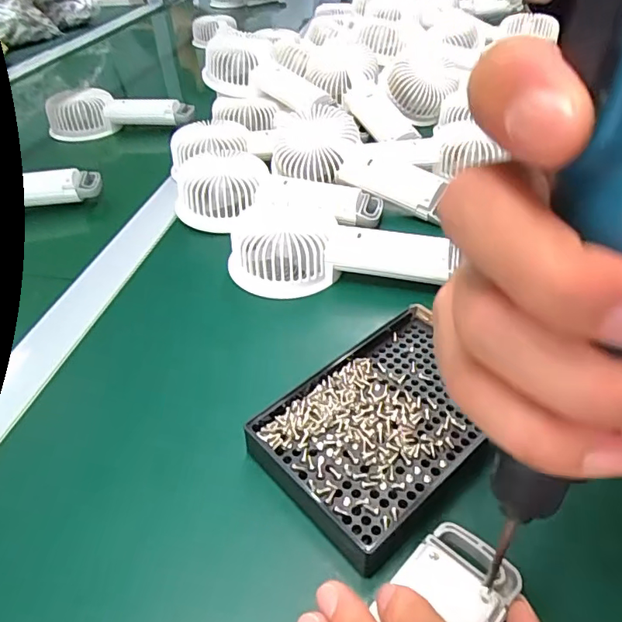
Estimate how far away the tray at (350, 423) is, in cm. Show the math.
Endpoints: (261, 467), (430, 310)
True size ~ 12.6 cm
Size in the image = sqrt((430 - 261)**2 + (467 - 310)**2) = 231 px
Focal length ~ 500 px
Depth = focal length * true size / size in the image = 500 * 12.6 / 231 = 27.3 cm
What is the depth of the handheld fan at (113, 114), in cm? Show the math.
Endpoints: (47, 124), (193, 105)
True size ~ 18.0 cm
Size in the image = sqrt((193 - 47)**2 + (124 - 105)**2) = 147 px
Depth = focal length * true size / size in the image = 500 * 18.0 / 147 = 61.2 cm
